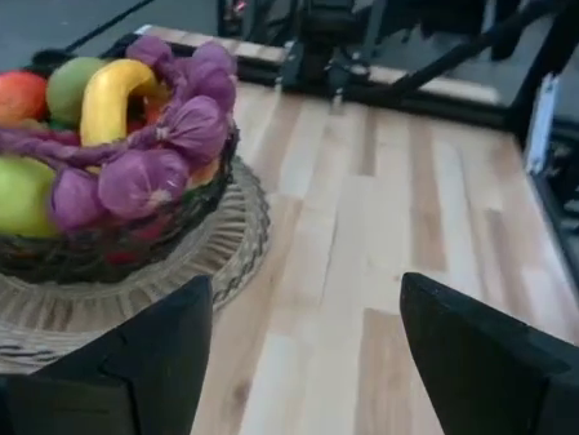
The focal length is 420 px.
For point (219,323) and point (528,150), which is farther from the camera?
1: point (528,150)
2: point (219,323)
Answer: 1
camera distance: point (205,23) less than point (35,418)?
1: No
2: Yes
Answer: 1
Can you see whether point (143,296) or point (197,307) is farther from the camera?
1: point (197,307)
2: point (143,296)
Answer: 2
How far does the camera sit from point (236,140)?
1: 20.5 cm
2: 4.5 cm
3: 9.6 cm
4: 43.5 cm
Answer: 4
